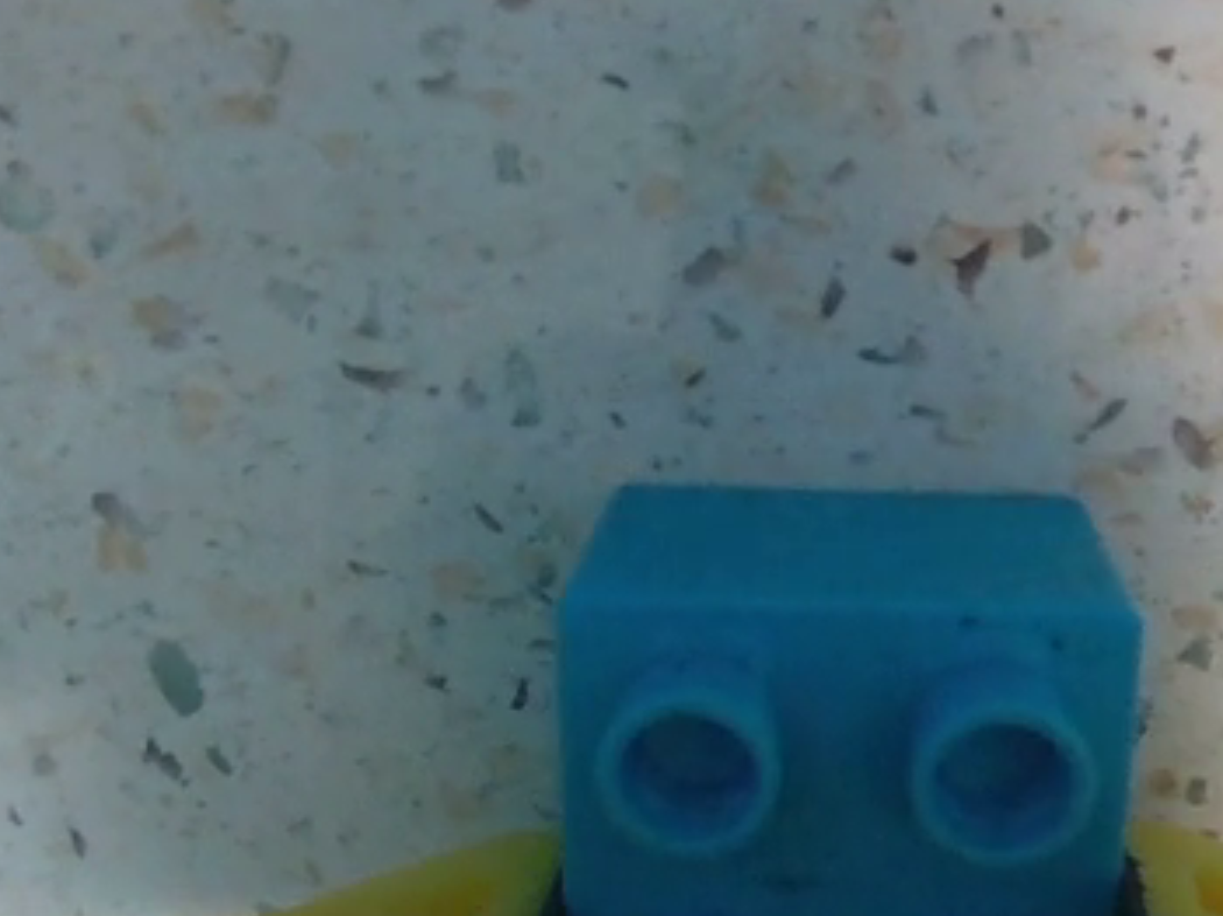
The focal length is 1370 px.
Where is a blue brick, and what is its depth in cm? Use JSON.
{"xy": [854, 707], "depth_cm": 7.5}
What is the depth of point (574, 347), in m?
0.088
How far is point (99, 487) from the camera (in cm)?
9.1
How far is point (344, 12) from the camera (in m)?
0.083
